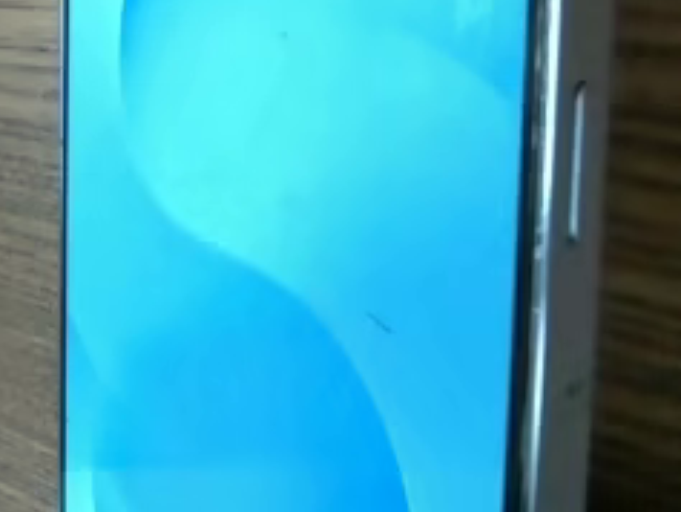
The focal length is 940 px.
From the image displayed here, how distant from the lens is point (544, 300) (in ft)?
0.24

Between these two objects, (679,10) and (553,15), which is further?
(679,10)

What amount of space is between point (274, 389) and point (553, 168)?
0.03 metres

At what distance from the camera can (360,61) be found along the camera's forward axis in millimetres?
77

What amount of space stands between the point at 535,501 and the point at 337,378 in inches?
0.70

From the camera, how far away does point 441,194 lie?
7.4 centimetres

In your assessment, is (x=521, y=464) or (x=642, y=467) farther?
(x=642, y=467)

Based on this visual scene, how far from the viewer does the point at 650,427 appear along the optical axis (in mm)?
94

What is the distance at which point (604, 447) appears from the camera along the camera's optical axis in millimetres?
96

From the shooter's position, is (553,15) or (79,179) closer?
(553,15)

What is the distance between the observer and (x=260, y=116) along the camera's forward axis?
0.08 m

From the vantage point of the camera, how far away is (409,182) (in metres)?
0.08

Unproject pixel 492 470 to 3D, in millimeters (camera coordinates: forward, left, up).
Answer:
(73, -11, -16)

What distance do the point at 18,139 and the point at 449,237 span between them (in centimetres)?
7.8

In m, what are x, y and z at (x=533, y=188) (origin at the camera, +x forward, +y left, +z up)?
(0.072, -0.013, 0.005)

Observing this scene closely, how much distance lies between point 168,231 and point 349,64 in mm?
25

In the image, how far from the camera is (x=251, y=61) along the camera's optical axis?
0.274 feet

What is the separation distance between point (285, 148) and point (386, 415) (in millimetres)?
24

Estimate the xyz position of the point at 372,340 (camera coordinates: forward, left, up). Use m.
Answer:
(0.078, -0.002, -0.007)

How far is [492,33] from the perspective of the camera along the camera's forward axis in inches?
2.83
